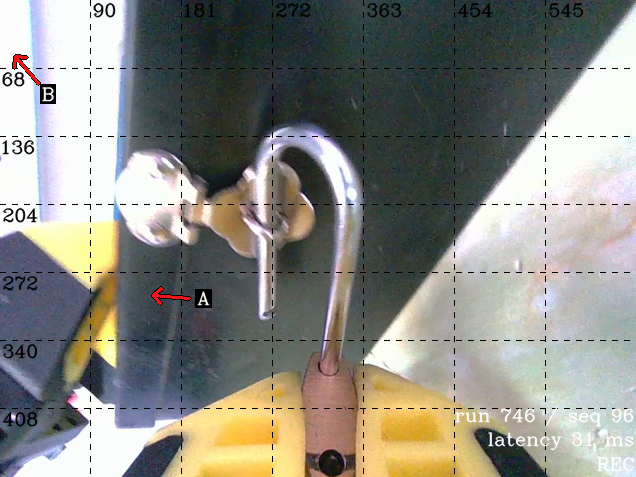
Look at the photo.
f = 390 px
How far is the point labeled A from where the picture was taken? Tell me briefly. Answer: I'd say 98 mm.
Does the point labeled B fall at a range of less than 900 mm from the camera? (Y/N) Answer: Y
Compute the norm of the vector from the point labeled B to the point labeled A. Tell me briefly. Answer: Best guess: 632 mm.
